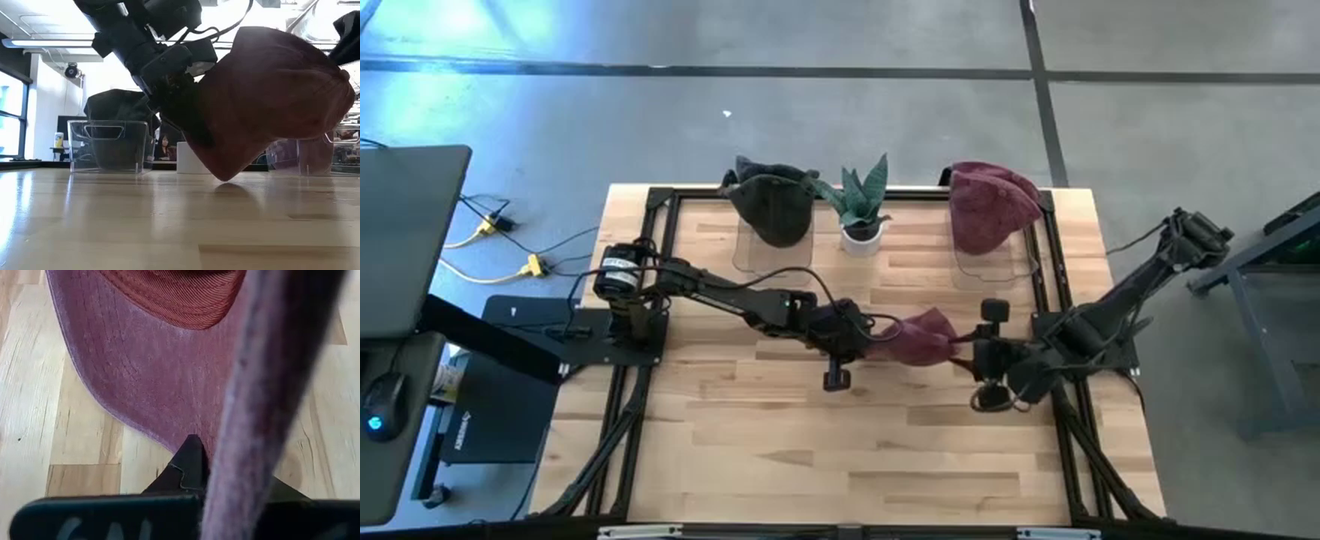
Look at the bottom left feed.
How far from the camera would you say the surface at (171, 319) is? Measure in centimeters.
About 15.9 cm from the camera.
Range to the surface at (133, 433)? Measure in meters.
0.161 m.
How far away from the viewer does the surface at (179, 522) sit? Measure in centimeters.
Approximately 3.5 cm.
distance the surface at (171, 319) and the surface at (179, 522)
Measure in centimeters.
roughly 14.4 cm
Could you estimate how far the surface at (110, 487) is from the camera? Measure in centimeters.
Roughly 15.0 cm from the viewpoint.
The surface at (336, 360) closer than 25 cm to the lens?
Yes.
